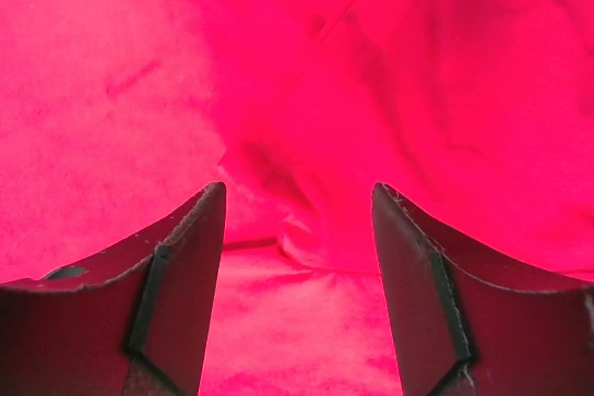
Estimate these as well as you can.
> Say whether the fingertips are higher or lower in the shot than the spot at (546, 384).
Higher
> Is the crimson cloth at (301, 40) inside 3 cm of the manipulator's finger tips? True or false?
False
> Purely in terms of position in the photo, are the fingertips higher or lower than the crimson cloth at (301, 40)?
Lower
